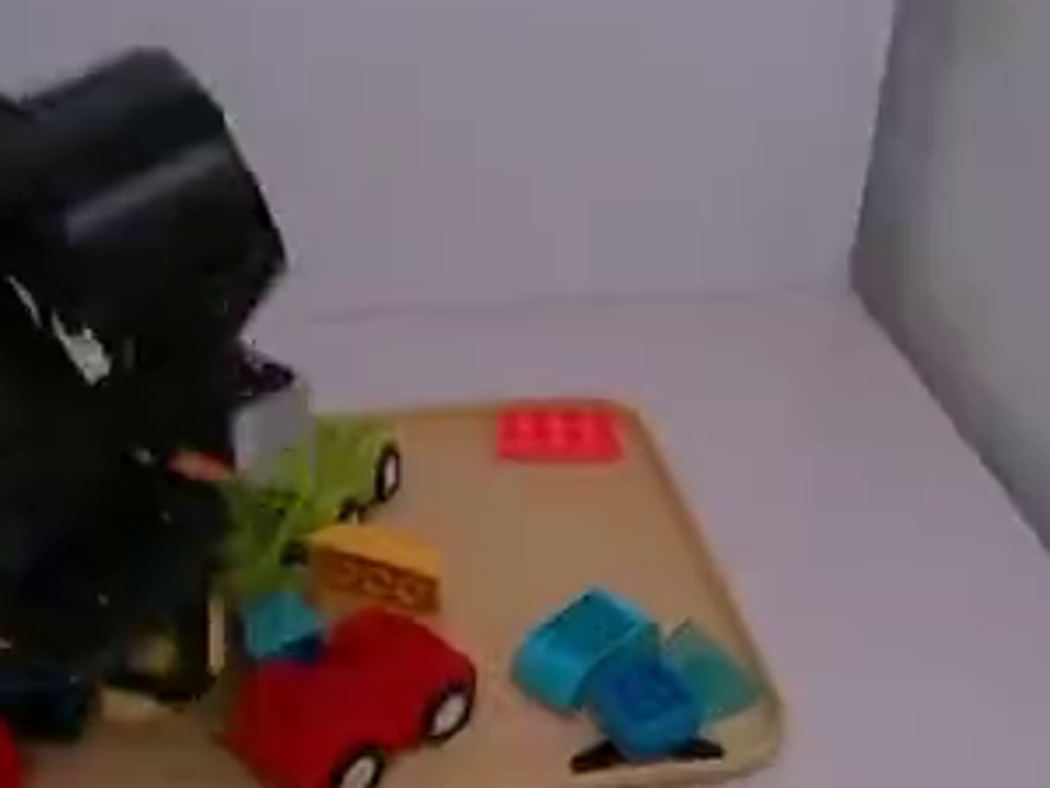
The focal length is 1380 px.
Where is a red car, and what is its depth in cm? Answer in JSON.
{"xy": [316, 730], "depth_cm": 51.6}
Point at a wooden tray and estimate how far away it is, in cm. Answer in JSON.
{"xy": [526, 537], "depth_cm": 65.8}
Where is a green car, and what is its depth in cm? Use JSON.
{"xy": [341, 471], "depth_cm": 65.7}
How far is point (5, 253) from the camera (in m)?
0.360
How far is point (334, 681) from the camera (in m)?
0.537
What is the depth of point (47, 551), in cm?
41.3
